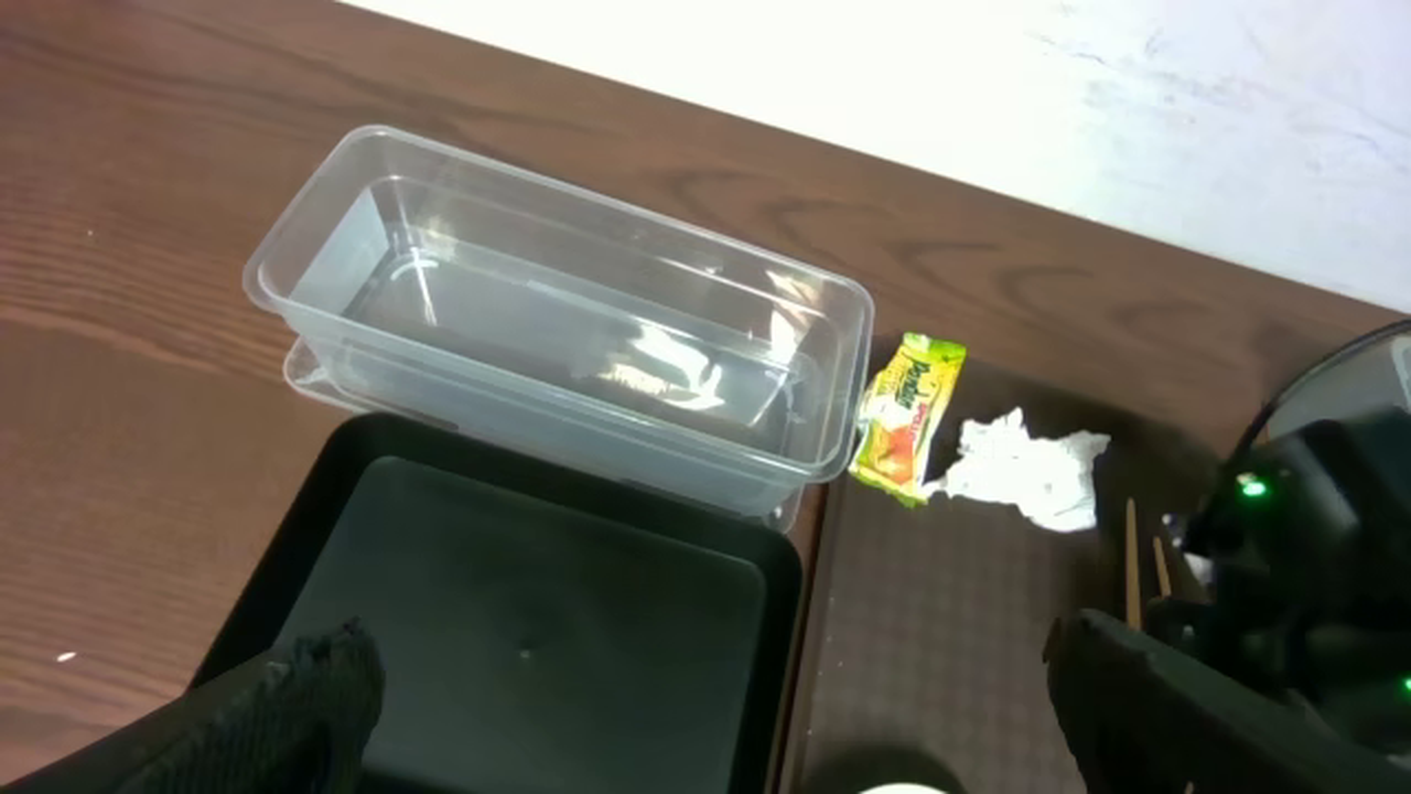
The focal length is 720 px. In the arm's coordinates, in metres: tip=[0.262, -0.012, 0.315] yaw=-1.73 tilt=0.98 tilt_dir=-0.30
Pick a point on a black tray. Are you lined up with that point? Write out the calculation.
Black tray: pixel (576, 607)
Going straight down, the gripper lands at: (572, 759)
Error right in the image ≈ -0.005 m
Error up in the image ≈ 0.076 m
Image right, in the arm's axes = (cos(yaw), sin(yaw)) = (cos(-1.73), sin(-1.73)) = (-0.159, -0.987)
Image up, in the arm's axes = (-sin(yaw), cos(yaw)) = (0.987, -0.159)
Move = error right × image right + error up × image up = -0.005 × (-0.159, -0.987) + 0.076 × (0.987, -0.159) = (0.076, -0.007) m
Target = tip + move = (0.262, -0.012) + (0.076, -0.007) = (0.338, -0.019) m
Length of the move = √(0.076² + (-0.007)²) = 0.076 m
Lined up (within 0.02 m)? 0.076 ≥ 0.02, so no
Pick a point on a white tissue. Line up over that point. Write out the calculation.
White tissue: pixel (1017, 470)
Going straight down, the gripper lands at: (572, 759)
Error right in the image ≈ 0.276 m
Error up in the image ≈ 0.177 m
Image right, in the arm's axes = (cos(yaw), sin(yaw)) = (cos(-1.73), sin(-1.73)) = (-0.159, -0.987)
Image up, in the arm's axes = (-sin(yaw), cos(yaw)) = (0.987, -0.159)
Move = error right × image right + error up × image up = 0.276 × (-0.159, -0.987) + 0.177 × (0.987, -0.159) = (0.131, -0.301) m
Target = tip + move = (0.262, -0.012) + (0.131, -0.301) = (0.393, -0.313) m
Length of the move = √(0.131² + (-0.301)²) = 0.328 m
Lined up already (within 0.02 m)? 0.328 ≥ 0.02, so no
